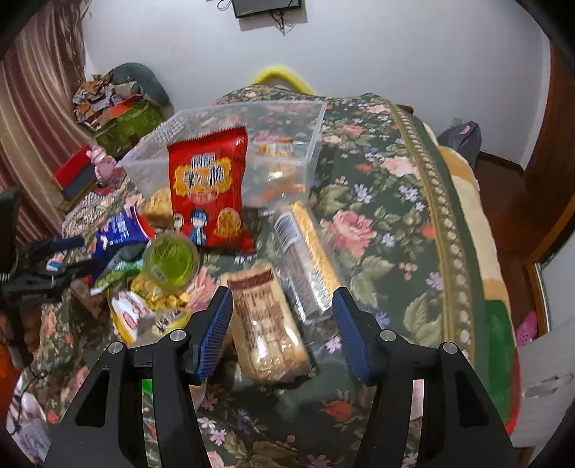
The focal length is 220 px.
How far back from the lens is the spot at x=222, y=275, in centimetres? 20.2 centimetres
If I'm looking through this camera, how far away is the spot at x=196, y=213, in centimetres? 19.9 centimetres
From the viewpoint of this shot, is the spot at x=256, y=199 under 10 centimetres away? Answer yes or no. No
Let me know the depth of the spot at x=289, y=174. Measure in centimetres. 19.9 centimetres
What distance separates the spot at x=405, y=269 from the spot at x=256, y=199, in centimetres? 17.0 centimetres
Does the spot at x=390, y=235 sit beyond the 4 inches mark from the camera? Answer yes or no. Yes
